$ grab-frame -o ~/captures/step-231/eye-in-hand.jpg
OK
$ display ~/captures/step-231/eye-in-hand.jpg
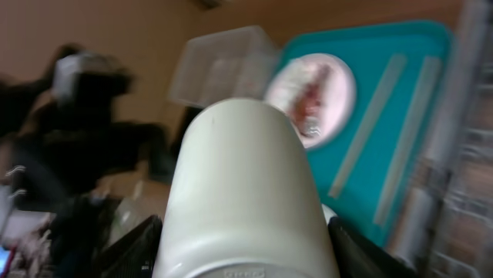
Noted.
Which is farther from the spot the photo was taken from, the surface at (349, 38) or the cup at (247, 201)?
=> The surface at (349, 38).
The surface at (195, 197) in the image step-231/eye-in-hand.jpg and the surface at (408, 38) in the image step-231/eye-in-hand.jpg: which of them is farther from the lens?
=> The surface at (408, 38) in the image step-231/eye-in-hand.jpg.
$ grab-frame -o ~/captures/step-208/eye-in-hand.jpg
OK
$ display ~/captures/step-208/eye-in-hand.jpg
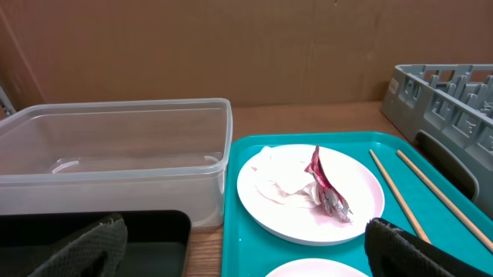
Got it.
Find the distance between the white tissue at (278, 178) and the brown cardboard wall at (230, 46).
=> 33.6 centimeters.
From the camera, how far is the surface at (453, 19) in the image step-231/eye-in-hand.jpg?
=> 34.8 centimeters.
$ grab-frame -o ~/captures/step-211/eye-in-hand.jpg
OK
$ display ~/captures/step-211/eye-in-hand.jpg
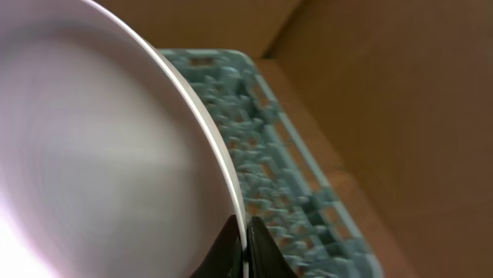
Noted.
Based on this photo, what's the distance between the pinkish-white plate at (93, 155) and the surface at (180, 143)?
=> 4.7 centimeters.
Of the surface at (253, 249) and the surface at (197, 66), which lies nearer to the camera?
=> The surface at (253, 249).
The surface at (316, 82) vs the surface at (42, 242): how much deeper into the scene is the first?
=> 49.1 centimeters.
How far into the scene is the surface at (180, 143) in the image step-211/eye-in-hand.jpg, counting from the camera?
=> 10.9 centimeters.
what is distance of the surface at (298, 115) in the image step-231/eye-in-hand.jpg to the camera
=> 46.4 centimeters.
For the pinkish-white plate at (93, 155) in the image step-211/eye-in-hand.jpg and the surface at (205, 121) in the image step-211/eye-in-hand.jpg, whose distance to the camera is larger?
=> The pinkish-white plate at (93, 155) in the image step-211/eye-in-hand.jpg.
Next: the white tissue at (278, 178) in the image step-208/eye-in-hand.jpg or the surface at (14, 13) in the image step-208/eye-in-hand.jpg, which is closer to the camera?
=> The white tissue at (278, 178) in the image step-208/eye-in-hand.jpg.
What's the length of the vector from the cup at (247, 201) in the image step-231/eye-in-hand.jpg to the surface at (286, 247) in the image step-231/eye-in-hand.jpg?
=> 2.0 centimeters.
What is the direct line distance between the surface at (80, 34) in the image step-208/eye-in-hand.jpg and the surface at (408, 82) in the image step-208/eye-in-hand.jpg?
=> 69.2 centimeters.
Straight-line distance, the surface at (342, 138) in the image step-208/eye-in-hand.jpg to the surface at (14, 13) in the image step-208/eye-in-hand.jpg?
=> 72.6 centimeters.
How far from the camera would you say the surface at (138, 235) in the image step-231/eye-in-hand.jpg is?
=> 7.6 centimeters.
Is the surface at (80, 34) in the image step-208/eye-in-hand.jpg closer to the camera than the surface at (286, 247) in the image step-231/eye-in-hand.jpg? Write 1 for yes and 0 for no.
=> 0
